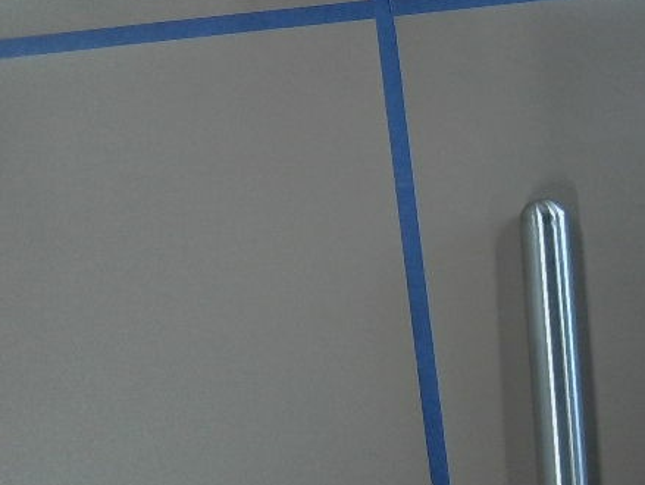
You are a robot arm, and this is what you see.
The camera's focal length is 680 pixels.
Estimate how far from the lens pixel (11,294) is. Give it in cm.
36.7
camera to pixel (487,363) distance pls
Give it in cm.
36.0
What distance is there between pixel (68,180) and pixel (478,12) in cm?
23.0
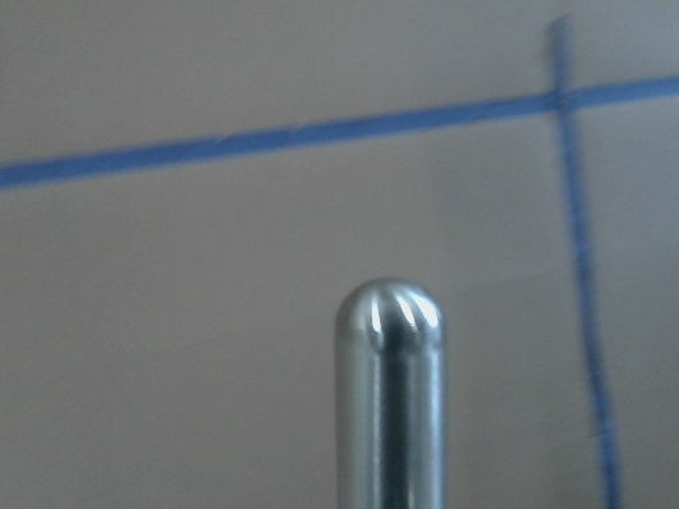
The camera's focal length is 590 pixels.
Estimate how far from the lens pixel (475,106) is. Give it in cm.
29.1
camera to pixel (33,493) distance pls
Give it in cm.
24.9
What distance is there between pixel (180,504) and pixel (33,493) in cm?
6.1
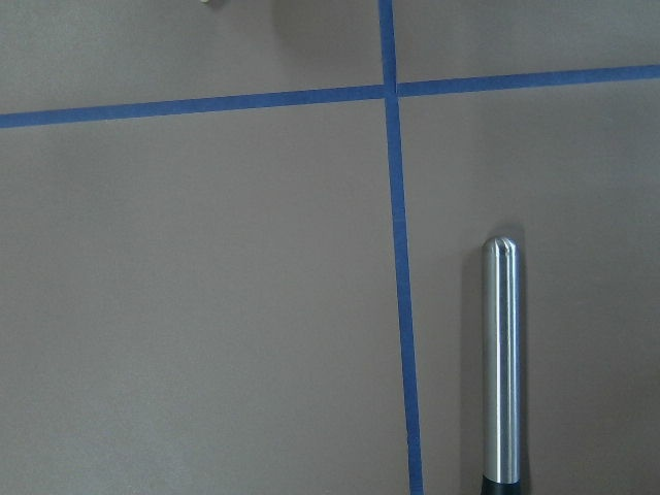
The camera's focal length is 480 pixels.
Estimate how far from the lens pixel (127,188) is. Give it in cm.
35.1
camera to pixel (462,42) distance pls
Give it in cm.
34.3
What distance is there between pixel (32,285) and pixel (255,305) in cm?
16.7
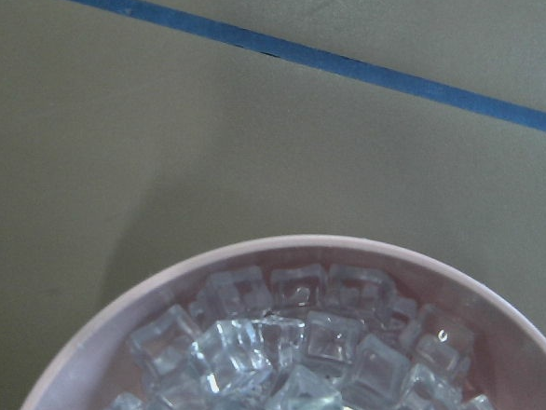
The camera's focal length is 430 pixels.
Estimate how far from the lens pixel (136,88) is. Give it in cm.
22.9
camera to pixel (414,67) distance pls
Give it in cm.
23.3
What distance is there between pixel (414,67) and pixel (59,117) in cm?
19.2
